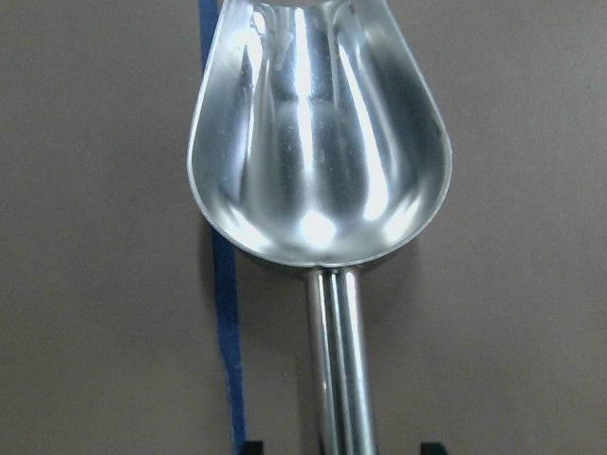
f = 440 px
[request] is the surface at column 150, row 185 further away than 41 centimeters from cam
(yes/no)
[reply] No.
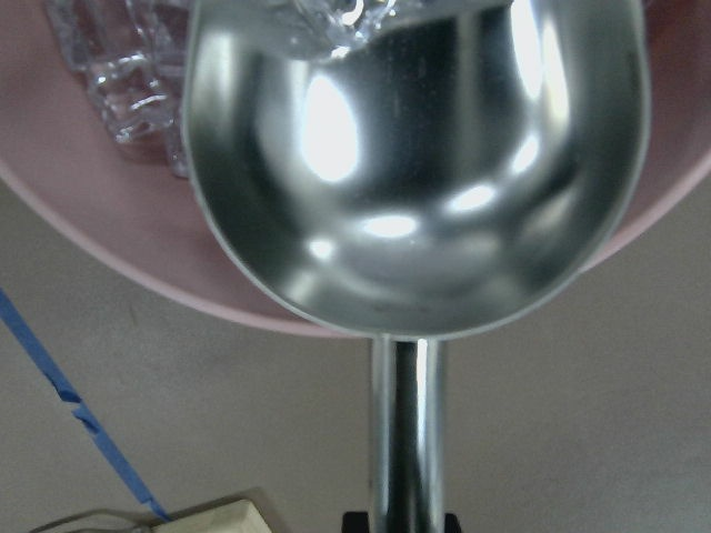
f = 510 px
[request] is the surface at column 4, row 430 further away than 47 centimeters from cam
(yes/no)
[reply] No.
